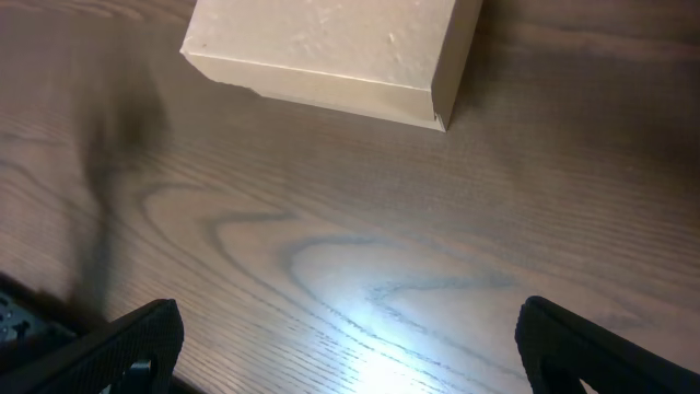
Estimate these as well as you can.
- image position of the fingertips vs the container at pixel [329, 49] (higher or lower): lower
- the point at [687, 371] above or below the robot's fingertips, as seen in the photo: below
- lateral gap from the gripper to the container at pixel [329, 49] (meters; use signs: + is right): -0.012
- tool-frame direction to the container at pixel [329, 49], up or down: up
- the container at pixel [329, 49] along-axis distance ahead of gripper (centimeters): 17.1
